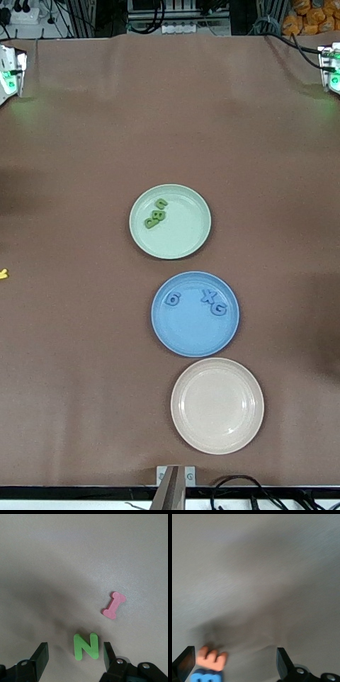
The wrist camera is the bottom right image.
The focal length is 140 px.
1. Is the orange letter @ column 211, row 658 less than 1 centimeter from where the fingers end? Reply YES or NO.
NO
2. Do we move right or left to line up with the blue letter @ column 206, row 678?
Left
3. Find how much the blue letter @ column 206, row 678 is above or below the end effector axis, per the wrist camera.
3.0 centimeters down
